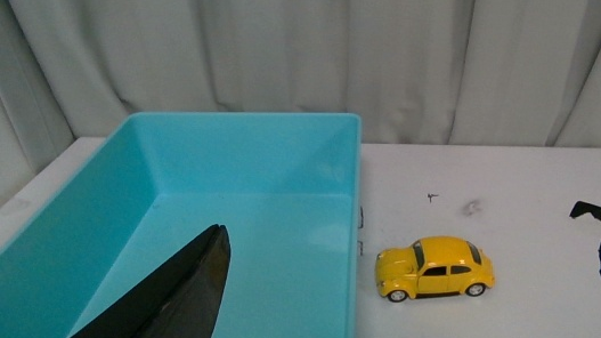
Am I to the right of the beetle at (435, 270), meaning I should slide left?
No.
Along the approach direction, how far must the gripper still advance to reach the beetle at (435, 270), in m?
0.195 m.
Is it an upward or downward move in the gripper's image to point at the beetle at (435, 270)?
Down.
